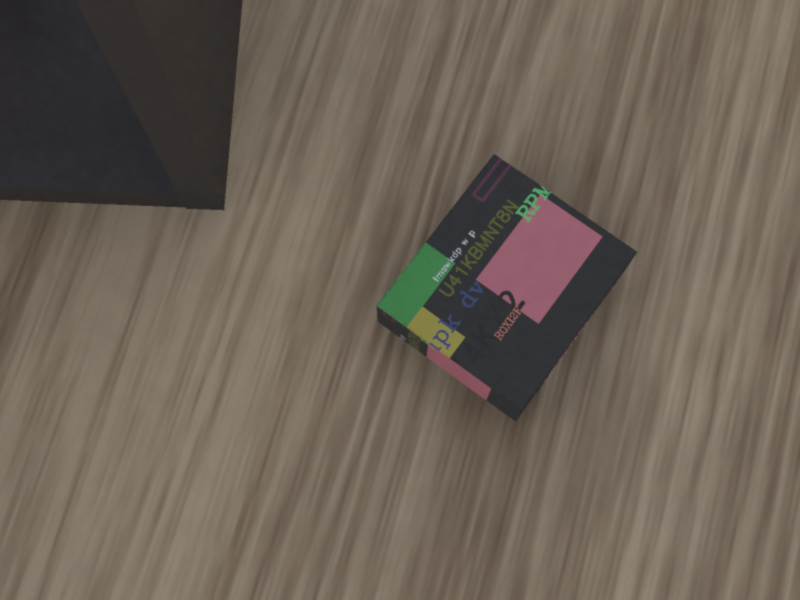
Input: The box at (504, 286) and pixel (17, 87): distance in centimeters? Roughly is fine. Number only.
Output: 23
Input: Estimate how far from the lens pixel (17, 87) is. Report lengths in centimeters. Roughly is fine. Number only.
Output: 50
Input: I'd like the distance from the camera to the box at (504, 286). Report lengths in centimeters. Roughly is fine. Number only.
Output: 46
Input: Find the distance between pixel (77, 468) and the camera. Report lengths in centimeters. Roughly is fine. Number only.
Output: 47
